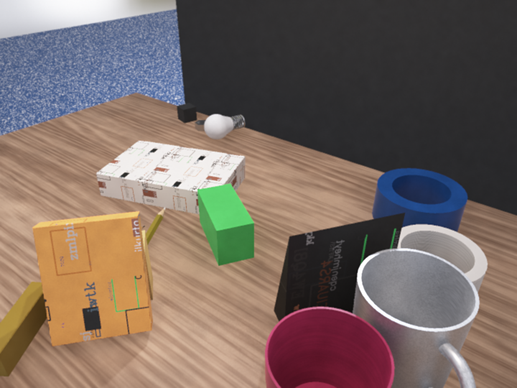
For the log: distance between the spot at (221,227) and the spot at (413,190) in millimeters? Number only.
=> 299
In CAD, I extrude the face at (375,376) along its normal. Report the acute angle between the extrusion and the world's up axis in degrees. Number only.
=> 83
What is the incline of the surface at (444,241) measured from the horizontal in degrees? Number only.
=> 90
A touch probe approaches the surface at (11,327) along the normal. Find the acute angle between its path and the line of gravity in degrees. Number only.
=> 0
